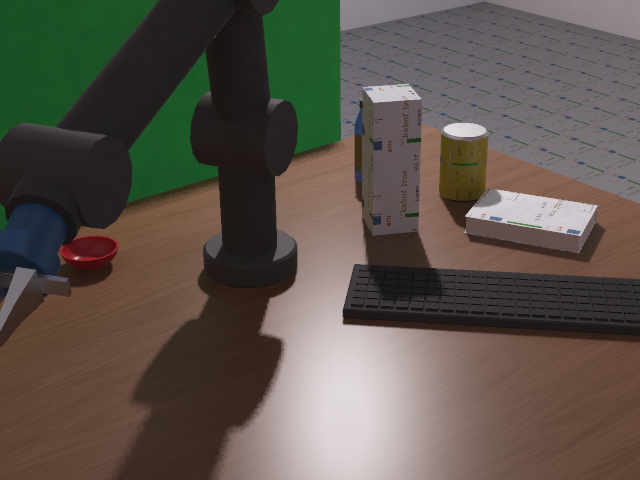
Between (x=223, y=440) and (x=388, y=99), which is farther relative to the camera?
(x=388, y=99)

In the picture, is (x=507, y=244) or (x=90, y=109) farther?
(x=507, y=244)

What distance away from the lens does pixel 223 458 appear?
3.599ft

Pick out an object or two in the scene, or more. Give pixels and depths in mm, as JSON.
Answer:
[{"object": "keyboard", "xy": [494, 299], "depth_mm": 1359}, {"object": "bowl", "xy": [89, 252], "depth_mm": 1523}]

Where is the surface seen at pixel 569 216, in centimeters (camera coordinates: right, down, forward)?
(36.7, -3.5, 156.1)

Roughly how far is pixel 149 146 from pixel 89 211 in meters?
0.883

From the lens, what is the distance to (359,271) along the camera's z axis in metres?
1.435

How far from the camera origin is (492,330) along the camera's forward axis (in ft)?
4.340

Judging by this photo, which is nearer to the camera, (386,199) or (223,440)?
(223,440)

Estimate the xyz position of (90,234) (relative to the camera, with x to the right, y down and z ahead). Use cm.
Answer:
(-34.5, -0.8, 159.2)

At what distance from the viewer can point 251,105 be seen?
1343mm

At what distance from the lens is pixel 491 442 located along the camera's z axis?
1.115 meters

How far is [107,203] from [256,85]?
0.982 feet

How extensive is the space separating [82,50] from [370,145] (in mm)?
588

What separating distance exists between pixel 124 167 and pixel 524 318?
528 millimetres

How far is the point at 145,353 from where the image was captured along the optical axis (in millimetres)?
1285

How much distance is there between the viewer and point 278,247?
4.803ft

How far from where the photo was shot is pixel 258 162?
1.356 metres
